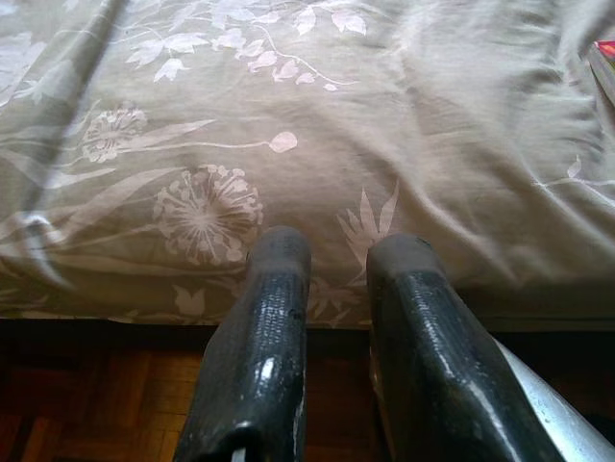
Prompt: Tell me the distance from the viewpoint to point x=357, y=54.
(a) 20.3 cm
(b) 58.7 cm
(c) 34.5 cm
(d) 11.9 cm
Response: (c)

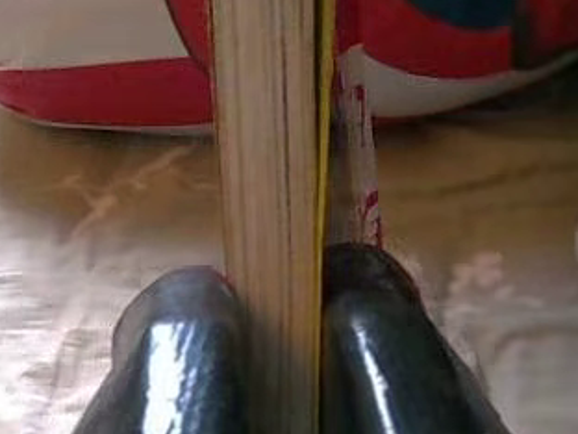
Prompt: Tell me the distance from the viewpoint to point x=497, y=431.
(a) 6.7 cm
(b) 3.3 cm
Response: (a)

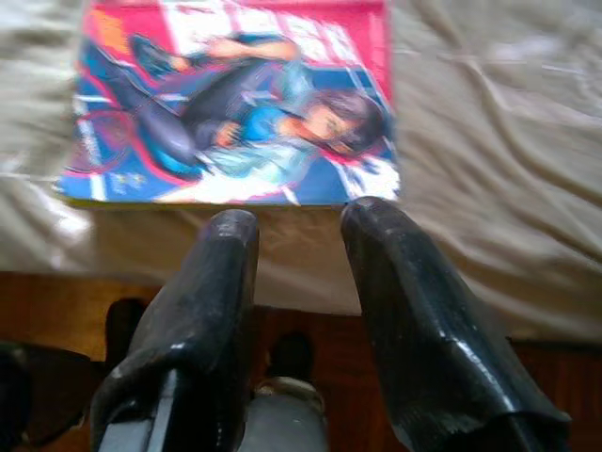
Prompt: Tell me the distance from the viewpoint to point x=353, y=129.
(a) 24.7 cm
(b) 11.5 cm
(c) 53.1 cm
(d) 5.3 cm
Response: (a)

